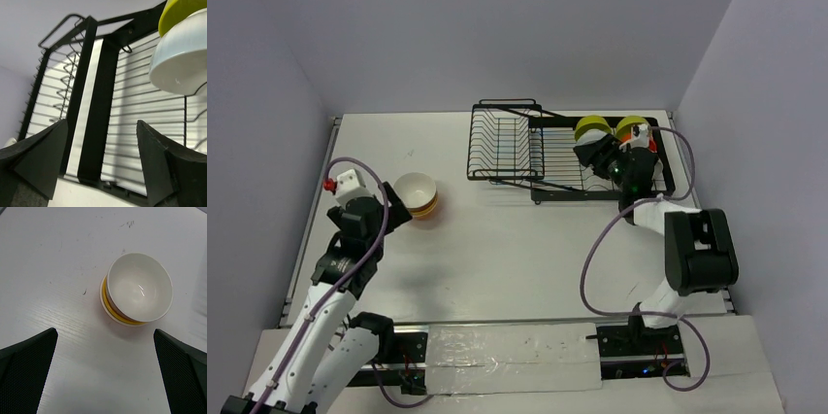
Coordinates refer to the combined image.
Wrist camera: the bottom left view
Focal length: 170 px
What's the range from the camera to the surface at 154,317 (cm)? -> roughly 25.6 centimeters
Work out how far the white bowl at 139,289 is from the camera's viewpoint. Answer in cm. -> roughly 31.2 centimeters
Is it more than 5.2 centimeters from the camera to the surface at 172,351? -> yes
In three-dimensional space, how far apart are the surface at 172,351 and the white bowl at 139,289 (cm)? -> roughly 22.1 centimeters
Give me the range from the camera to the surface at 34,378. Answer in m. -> roughly 0.110 meters
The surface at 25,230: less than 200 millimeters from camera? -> no
